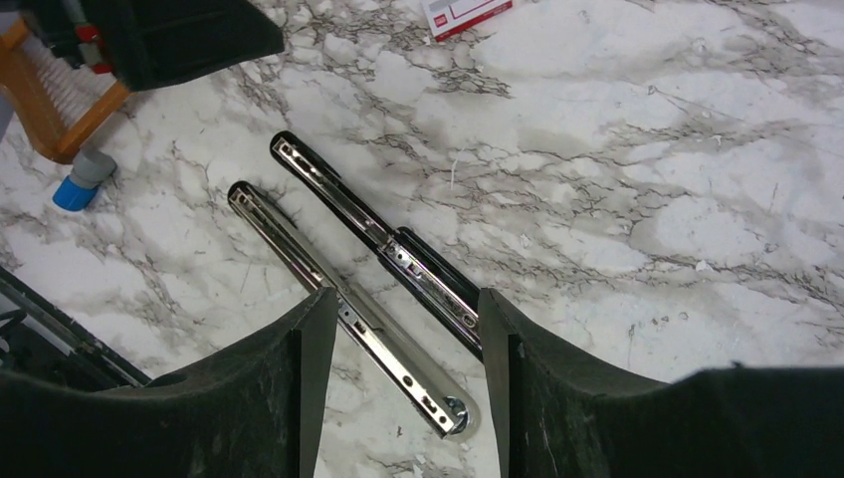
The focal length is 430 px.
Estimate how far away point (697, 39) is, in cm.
31.3
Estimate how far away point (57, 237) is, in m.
0.47
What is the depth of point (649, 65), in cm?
32.0
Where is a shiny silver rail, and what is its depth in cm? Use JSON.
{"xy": [444, 403], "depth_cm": 31.7}
